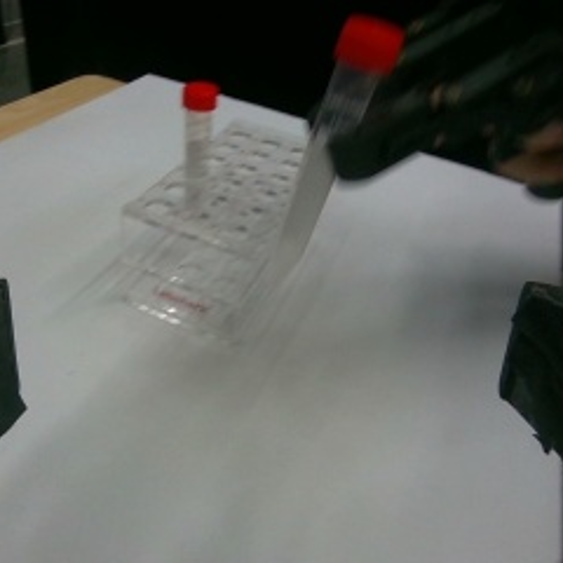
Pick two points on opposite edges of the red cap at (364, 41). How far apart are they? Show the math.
Real size ≈ 2.1 cm
Edge pixels: (340, 34), (398, 53)
Apparent size = √((398 − 340)² + (53 − 34)²) = 61 px
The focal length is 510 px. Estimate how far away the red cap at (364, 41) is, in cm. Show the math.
Depth = focal length × real size ÷ apparent size = 510 × 2.1 ÷ 61 = 17.6 cm
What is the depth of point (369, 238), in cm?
42.2
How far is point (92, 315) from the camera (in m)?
0.33
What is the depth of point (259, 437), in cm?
26.9
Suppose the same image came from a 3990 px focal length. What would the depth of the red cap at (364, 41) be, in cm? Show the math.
Depth = focal length × real size ÷ apparent size = 3990 × 2.1 ÷ 61 = 137.4 cm
